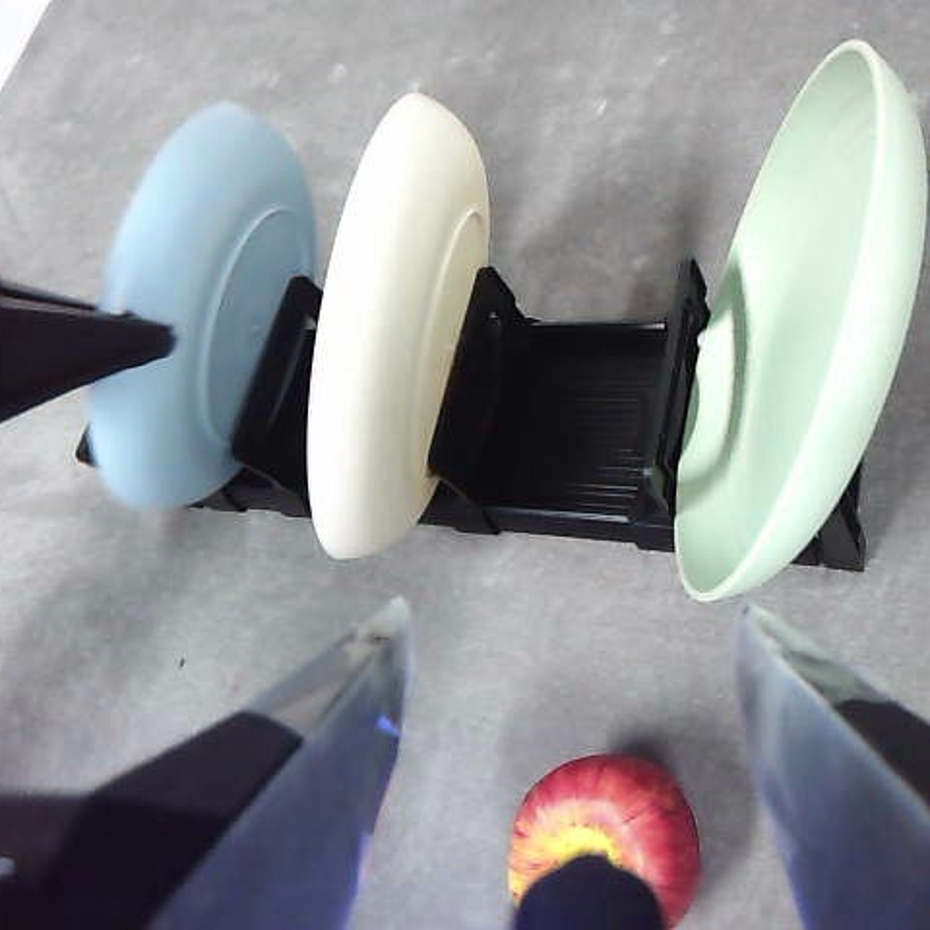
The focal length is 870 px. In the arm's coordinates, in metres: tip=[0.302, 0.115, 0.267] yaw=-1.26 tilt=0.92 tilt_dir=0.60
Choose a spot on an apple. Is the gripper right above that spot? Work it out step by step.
Apple: pixel (605, 824)
Going straight down, the gripper lands at: (798, 819)
Offset right in the image ≈ -0.061 m
Offset up in the image ≈ -0.006 m
Image right, in the arm's axes = (cos(yaw), sin(yaw)) = (cos(-1.26), sin(-1.26)) = (0.306, -0.952)
Image up, in the arm's axes = (-sin(yaw), cos(yaw)) = (0.952, 0.306)
Move = offset right * image right + offset up * image up = -0.061 * (0.306, -0.952) + (-0.006) * (0.952, 0.306) = (-0.024, 0.056) m
Target = tip + move = (0.302, 0.115) + (-0.024, 0.056) = (0.278, 0.171) m
Distance to move = sqrt((-0.024)^2 + 0.056^2) = 0.061 m
Lined up (within 0.02 m)? 0.061 >= 0.02, so no
